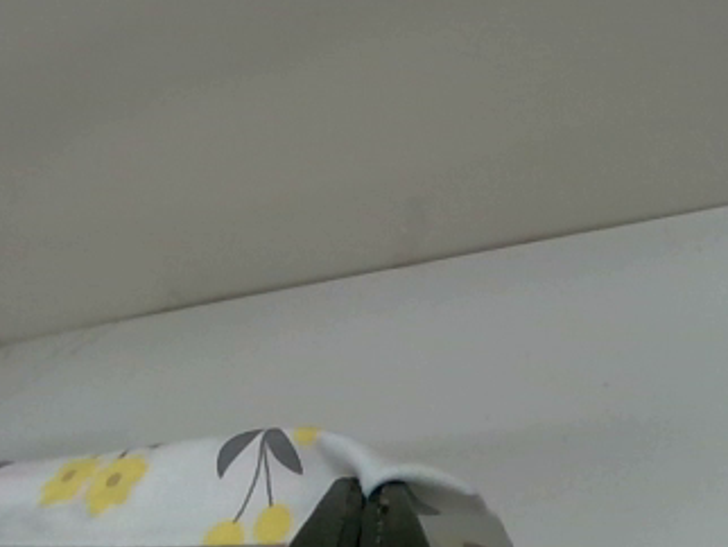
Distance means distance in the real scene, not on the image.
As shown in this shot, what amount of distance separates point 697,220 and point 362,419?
290 millimetres

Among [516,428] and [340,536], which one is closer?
[340,536]

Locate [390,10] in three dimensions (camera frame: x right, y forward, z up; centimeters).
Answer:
(1.7, 59.1, 16.6)

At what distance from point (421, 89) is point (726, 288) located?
25.2 cm

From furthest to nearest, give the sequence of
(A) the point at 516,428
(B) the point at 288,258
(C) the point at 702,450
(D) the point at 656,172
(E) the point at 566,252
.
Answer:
(B) the point at 288,258
(E) the point at 566,252
(D) the point at 656,172
(A) the point at 516,428
(C) the point at 702,450

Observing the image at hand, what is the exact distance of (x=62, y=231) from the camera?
80.6 centimetres

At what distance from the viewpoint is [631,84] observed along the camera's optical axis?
0.601 meters

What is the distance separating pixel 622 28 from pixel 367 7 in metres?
0.162

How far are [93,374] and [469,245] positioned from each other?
15.16 inches

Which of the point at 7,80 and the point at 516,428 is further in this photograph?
the point at 7,80

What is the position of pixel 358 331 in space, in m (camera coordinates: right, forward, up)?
(-0.004, 0.738, -0.049)

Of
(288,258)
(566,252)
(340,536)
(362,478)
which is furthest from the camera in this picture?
(288,258)

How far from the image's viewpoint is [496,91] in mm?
623

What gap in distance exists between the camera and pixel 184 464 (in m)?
0.176

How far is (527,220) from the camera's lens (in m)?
0.706

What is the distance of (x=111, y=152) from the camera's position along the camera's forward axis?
2.377 feet

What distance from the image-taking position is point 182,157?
0.715 m

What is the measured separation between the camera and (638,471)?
54.8cm

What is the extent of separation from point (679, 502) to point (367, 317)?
30.7 centimetres

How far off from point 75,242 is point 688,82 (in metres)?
0.528

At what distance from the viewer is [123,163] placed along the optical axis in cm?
73.1

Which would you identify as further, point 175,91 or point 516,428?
point 175,91

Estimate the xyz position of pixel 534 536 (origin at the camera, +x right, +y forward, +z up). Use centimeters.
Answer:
(10.8, 54.9, -16.7)
